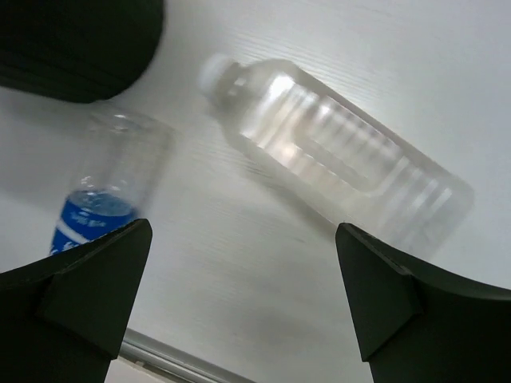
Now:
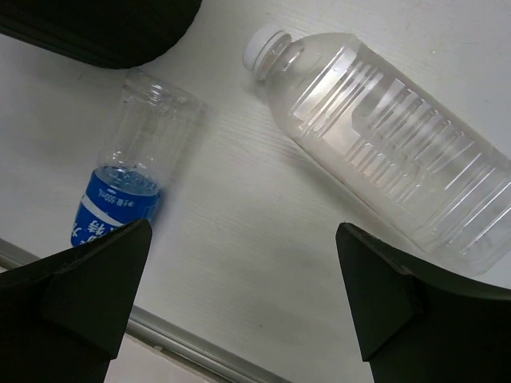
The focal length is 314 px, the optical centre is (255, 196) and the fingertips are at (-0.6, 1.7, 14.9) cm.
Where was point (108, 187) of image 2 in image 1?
[80, 210]
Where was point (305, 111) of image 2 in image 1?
[252, 130]
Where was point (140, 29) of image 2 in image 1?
[102, 67]
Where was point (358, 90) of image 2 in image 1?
[297, 109]
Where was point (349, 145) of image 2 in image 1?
[292, 158]
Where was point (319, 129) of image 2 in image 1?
[266, 145]
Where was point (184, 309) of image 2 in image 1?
[163, 323]
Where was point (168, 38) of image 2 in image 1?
[132, 72]
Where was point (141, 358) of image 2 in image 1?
[123, 373]
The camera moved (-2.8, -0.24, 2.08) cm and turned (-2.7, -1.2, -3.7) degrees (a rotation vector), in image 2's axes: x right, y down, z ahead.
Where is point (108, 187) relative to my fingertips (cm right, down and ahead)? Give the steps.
Match in image 1: (80, 210)
Lens distortion: small
With the camera's turn undone = (80, 210) rotated by (2.7, 1.2, 3.7) degrees = (88, 184)
Shift in x = 88 - 108 = -20 px
Pixels from centre = 88 - 255 = -167 px
Depth = (focal length × move right - pixels from centre × move ahead) / shift = (314 × (-2.8) - (-167) × 2.08) / (-20) = (-879.2 - (-347.36)) / (-20) = -531.84 / (-20) = 26.6 cm
Right of the camera = (x - centre x) × depth / focal length = (108 - 255) × 26.6 / 314 = -12.5 cm
Down from the camera = (y - centre y) × depth / focal length = (187 - 196) × 26.6 / 314 = -0.8 cm
Offset = (right, down, depth) - fingertips = (-12.5, -0.8, 26.6) - (-0.6, 1.7, 14.9) = (-11.9, -2.5, 11.7) cm
If I closed now, would that point be between the fingertips? no
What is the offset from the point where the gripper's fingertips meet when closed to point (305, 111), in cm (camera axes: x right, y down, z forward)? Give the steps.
Match in image 1: (252, 130)
Lens distortion: small
With the camera's turn undone = (252, 130) rotated by (2.7, 1.2, 3.7) degrees = (263, 115)
Shift in x = 263 - 305 = -42 px
Pixels from centre = 263 - 255 = 8 px
Depth = (focal length × move right - pixels from centre × move ahead) / shift = (314 × (-2.8) - 8 × 2.08) / (-42) = (-879.2 - 16.64) / (-42) = -895.84 / (-42) = 21.3 cm
Right of the camera = (x - centre x) × depth / focal length = (305 - 255) × 21.3 / 314 = 3.4 cm
Down from the camera = (y - centre y) × depth / focal length = (111 - 196) × 21.3 / 314 = -5.8 cm
Offset = (right, down, depth) - fingertips = (3.4, -5.8, 21.3) - (-0.6, 1.7, 14.9) = (4.0, -7.5, 6.4) cm
If I closed now, would that point be between the fingertips? no
